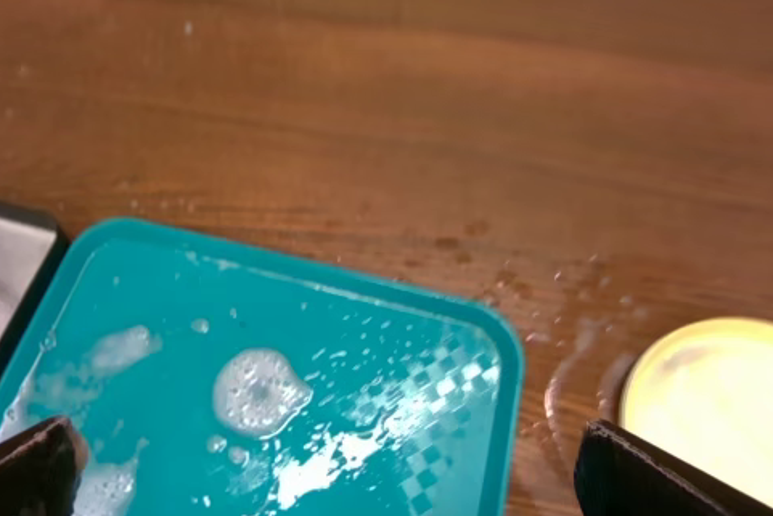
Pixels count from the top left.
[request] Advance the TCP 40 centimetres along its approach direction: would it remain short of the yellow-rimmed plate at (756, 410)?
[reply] No
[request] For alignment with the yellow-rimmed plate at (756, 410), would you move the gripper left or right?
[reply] Right
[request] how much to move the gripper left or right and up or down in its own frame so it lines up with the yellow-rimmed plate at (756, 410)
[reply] Right 31.6 centimetres, down 19.0 centimetres
